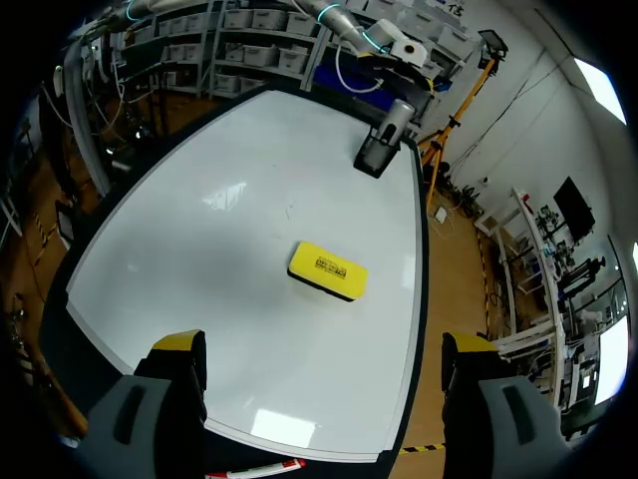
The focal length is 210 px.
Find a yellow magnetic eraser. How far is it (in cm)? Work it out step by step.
Position in the image: (315, 266)
Endpoints: (293, 256), (364, 289)
Apparent span = sqrt((364 - 293)**2 + (289 - 256)**2) = 78 px
True span ~ 11.1 cm
Depth = focal length * true span / apparent span = 210 * 11.1 / 78 = 29.9 cm
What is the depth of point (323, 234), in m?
0.351
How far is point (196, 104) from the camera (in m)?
1.798
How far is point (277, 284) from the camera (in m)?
0.283
